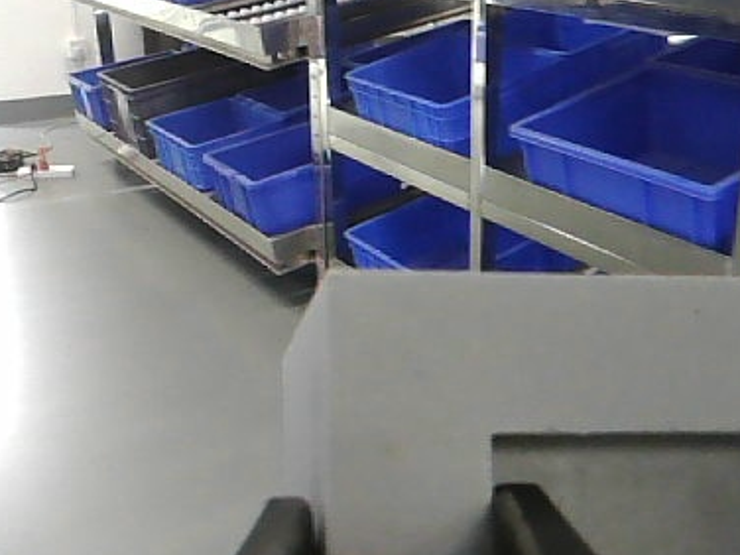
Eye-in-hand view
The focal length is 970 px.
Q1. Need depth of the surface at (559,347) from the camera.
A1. 0.13 metres

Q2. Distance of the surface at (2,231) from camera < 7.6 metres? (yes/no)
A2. yes

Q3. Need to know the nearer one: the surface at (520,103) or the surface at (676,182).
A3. the surface at (676,182)

